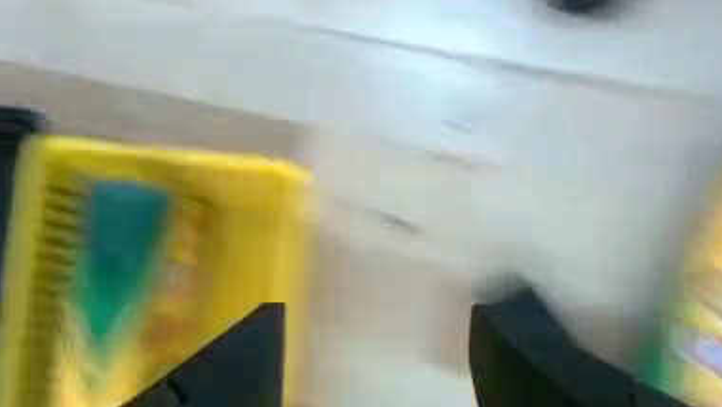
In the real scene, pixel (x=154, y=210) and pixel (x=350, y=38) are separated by five inches, point to point.
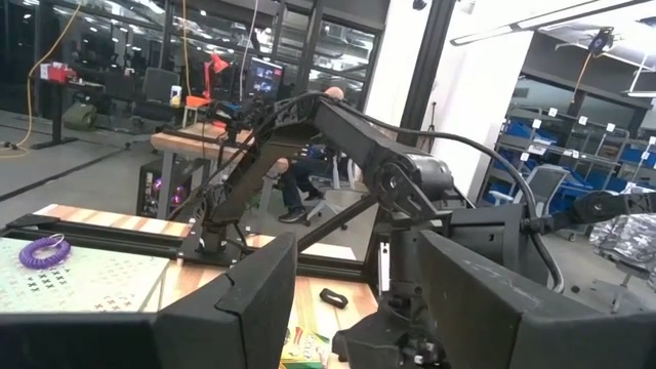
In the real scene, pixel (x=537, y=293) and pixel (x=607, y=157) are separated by two hundred twenty-six inches, point to point.
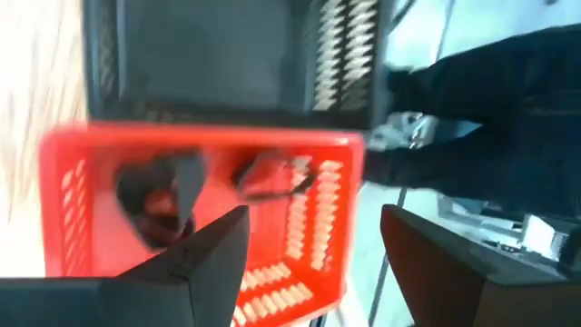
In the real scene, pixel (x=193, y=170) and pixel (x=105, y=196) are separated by two inches, point to point.
